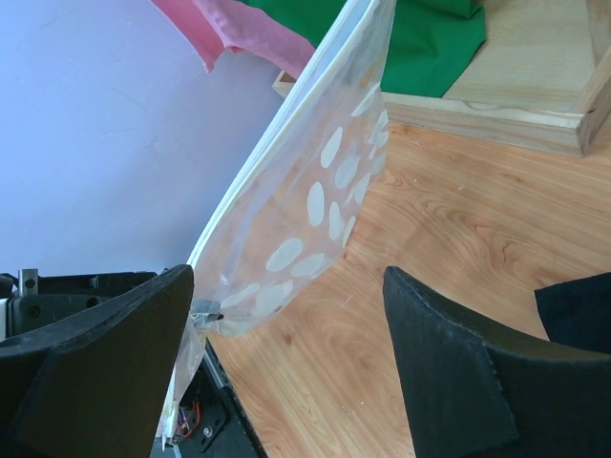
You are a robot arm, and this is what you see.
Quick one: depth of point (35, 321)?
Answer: 0.229 m
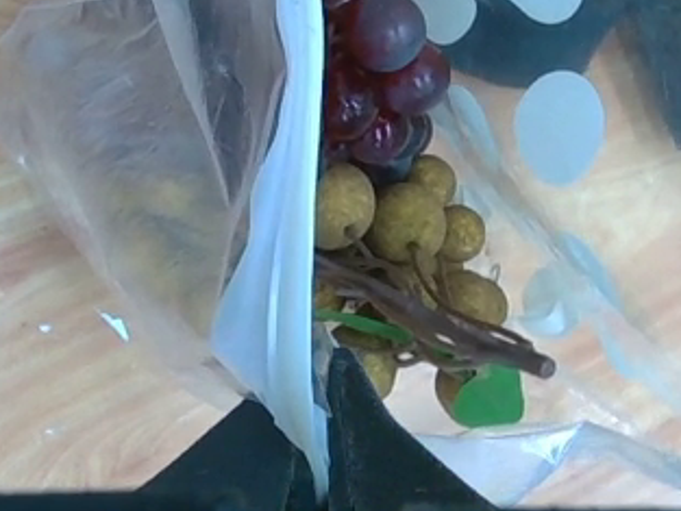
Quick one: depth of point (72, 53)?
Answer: 0.304 m
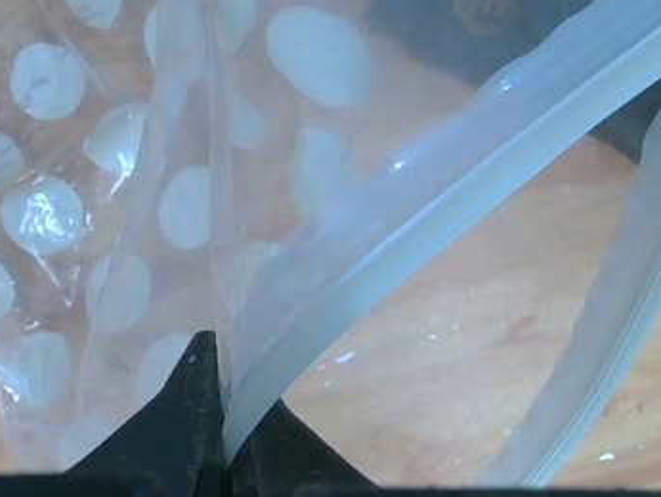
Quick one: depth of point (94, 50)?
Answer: 0.286 m
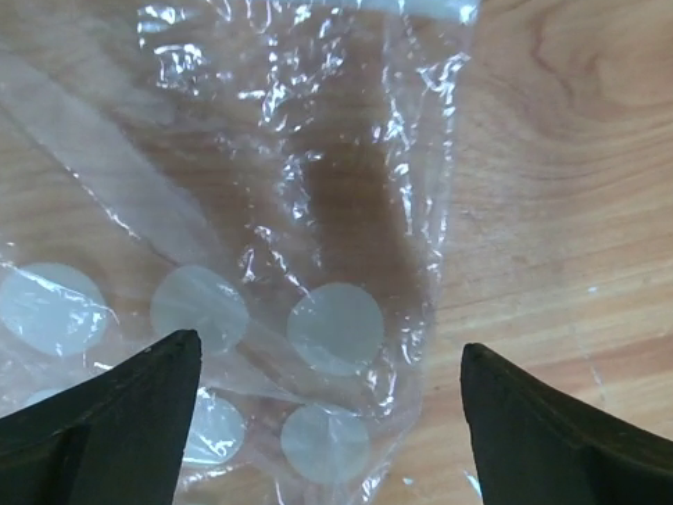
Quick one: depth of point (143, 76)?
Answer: 0.142 m
